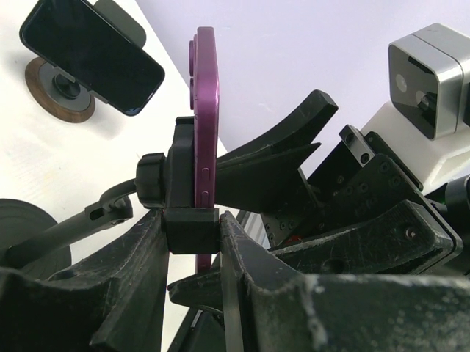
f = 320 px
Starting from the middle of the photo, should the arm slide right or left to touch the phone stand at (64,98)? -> left
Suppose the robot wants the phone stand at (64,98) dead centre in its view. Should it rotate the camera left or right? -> left
